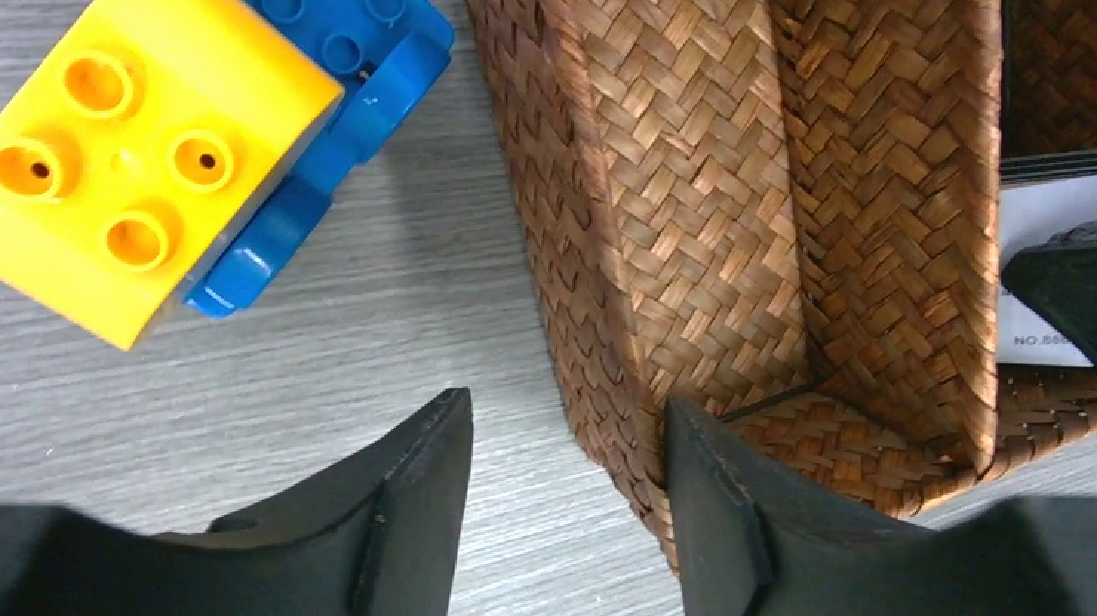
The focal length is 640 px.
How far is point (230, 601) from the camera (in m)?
0.049
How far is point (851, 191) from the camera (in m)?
0.193
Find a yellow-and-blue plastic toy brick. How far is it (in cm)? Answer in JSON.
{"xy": [157, 125], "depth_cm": 9.9}
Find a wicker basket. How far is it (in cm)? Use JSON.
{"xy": [747, 119], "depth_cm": 20.9}
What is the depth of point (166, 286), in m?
0.104
